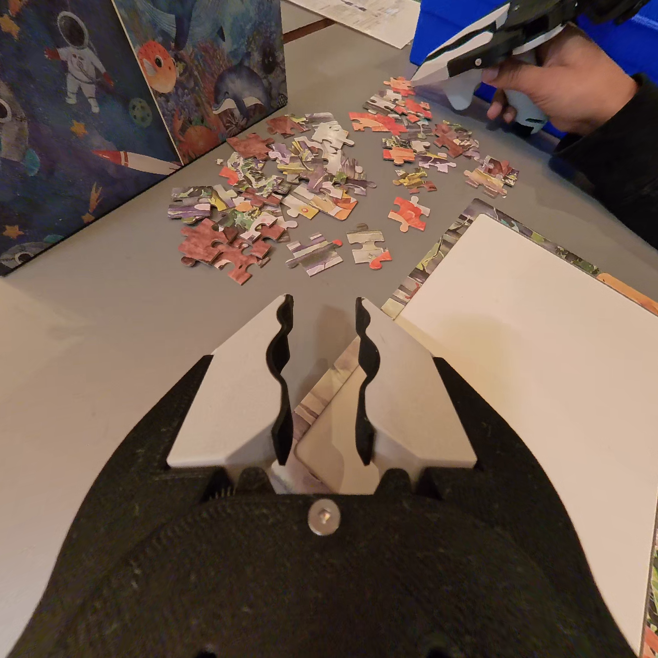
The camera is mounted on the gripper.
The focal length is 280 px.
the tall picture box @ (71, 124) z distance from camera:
167 mm
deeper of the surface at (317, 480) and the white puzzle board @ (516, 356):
the white puzzle board @ (516, 356)
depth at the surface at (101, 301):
176 mm
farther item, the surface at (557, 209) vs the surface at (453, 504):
the surface at (557, 209)
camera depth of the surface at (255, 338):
102 mm
